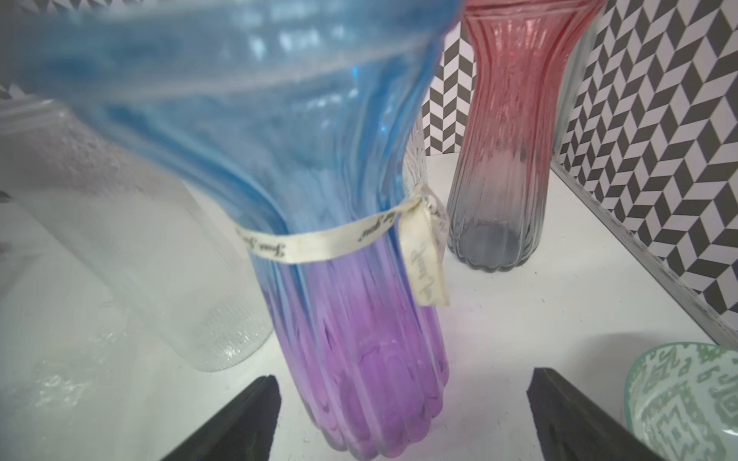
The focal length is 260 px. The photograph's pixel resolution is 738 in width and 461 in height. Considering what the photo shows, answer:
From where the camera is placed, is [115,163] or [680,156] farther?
[680,156]

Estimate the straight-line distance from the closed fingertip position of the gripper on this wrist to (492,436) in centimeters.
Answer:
13.2

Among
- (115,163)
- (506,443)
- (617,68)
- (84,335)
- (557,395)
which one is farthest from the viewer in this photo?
(617,68)

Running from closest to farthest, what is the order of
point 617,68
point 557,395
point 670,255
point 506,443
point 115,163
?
point 557,395
point 115,163
point 506,443
point 670,255
point 617,68

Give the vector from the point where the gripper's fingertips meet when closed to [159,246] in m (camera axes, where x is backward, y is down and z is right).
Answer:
(-0.079, -0.045, -0.153)

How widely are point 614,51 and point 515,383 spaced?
1.475 ft

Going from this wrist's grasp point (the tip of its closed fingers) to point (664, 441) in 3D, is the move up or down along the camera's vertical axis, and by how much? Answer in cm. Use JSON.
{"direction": "down", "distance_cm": 7.1}

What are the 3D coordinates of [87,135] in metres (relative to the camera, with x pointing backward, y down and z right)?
(-0.136, -0.050, -0.153)

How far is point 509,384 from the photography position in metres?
0.198

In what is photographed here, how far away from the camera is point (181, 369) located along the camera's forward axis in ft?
0.735

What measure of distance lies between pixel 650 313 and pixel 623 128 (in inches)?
10.09

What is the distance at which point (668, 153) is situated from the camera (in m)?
0.304

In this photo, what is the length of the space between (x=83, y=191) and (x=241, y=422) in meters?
0.158

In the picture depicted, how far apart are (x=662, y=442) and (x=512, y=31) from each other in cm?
26.2

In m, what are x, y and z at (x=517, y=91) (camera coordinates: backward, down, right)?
(-0.185, -0.097, 0.100)

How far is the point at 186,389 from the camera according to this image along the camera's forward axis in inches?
8.33

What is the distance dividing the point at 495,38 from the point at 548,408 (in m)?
0.193

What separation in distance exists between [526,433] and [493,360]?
48 mm

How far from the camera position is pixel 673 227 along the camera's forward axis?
300mm

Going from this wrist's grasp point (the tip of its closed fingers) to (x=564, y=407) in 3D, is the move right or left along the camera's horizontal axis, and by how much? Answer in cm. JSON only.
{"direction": "right", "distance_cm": 4.8}

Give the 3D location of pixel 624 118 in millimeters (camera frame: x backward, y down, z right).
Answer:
(-356, -153, 341)

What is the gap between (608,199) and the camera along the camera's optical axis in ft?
1.271

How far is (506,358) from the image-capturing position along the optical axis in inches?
8.39

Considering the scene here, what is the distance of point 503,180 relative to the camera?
224 mm

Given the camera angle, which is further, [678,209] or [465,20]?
[678,209]

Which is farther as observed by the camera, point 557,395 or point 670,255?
point 670,255

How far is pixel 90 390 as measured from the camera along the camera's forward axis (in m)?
0.218
